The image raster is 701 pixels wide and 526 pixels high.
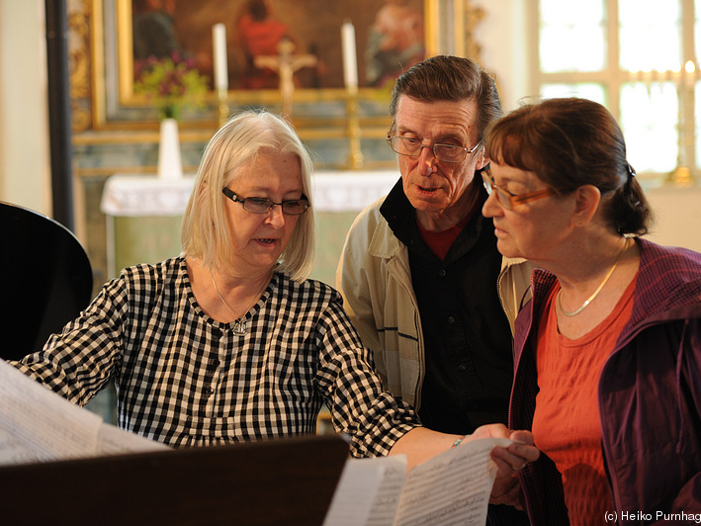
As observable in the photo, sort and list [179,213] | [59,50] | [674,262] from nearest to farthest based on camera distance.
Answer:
[674,262], [59,50], [179,213]

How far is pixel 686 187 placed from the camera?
554 cm

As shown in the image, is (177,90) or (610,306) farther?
(177,90)

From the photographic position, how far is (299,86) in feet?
18.8

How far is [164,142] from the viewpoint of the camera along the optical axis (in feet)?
17.2

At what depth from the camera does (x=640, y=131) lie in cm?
633

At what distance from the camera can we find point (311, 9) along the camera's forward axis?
5.71 m

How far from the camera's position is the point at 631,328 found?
1307mm

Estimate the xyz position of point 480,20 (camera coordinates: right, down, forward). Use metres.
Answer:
(0.99, -1.86, 5.79)

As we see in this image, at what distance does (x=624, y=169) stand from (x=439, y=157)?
1.85 ft

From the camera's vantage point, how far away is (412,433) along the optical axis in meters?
1.53

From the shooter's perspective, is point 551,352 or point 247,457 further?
point 551,352

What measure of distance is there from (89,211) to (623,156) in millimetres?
4908

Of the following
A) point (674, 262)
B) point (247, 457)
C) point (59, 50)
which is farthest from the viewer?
point (59, 50)

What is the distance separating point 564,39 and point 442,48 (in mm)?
1190

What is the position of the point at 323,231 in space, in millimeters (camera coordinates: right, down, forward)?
(-168, -196, 4759)

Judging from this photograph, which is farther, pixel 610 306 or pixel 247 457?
pixel 610 306

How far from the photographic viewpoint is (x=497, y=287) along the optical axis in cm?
193

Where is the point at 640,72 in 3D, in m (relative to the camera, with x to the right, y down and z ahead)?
(2.24, -1.47, 5.81)

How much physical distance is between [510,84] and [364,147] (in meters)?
1.26

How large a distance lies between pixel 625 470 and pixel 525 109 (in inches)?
27.0

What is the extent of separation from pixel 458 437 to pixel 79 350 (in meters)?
0.80

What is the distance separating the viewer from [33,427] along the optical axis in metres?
1.10
